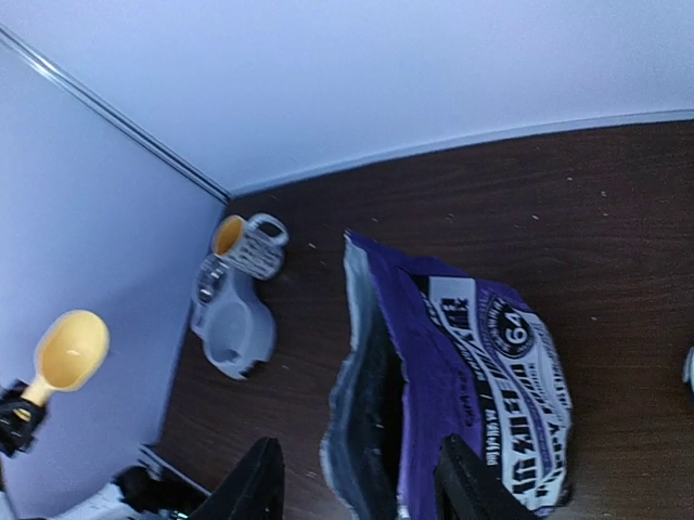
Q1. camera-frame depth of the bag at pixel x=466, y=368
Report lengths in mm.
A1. 220 millimetres or so.

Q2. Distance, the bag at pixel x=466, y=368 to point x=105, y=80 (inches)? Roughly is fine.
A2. approx 35 inches

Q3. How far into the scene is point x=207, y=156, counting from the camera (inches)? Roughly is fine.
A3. Its depth is about 34 inches.

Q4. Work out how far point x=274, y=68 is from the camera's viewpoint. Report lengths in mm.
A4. Roughly 578 millimetres.

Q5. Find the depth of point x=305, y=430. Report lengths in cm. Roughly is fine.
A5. Maybe 54 centimetres.

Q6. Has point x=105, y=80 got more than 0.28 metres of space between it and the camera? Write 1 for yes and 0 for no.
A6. 1

